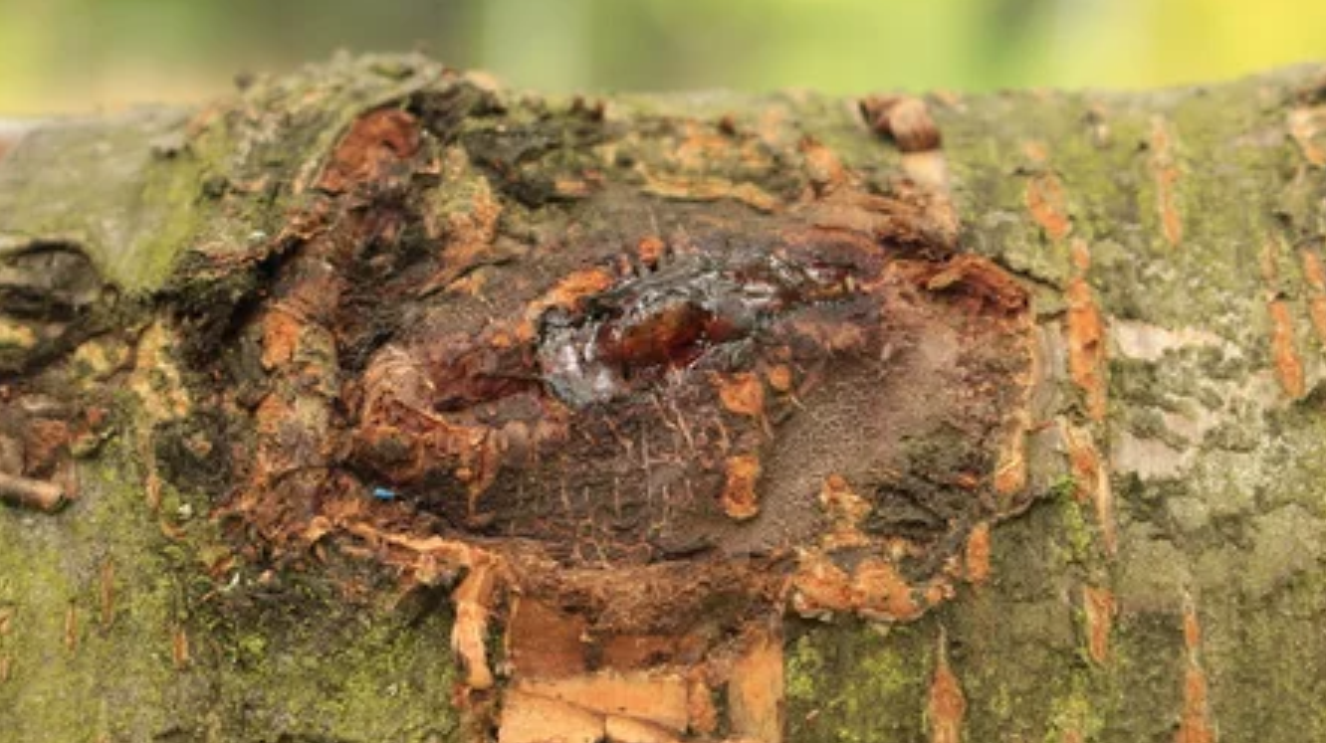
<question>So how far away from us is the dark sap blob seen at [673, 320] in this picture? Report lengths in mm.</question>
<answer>181 mm.</answer>
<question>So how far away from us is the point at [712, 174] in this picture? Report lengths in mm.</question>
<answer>189 mm.</answer>
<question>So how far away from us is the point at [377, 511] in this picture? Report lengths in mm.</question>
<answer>178 mm.</answer>
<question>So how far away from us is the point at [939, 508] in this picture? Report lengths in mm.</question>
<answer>176 mm.</answer>
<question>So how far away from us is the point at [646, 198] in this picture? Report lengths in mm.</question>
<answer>187 mm.</answer>
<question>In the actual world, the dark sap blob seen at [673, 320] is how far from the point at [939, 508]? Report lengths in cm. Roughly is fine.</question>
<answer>2 cm.</answer>
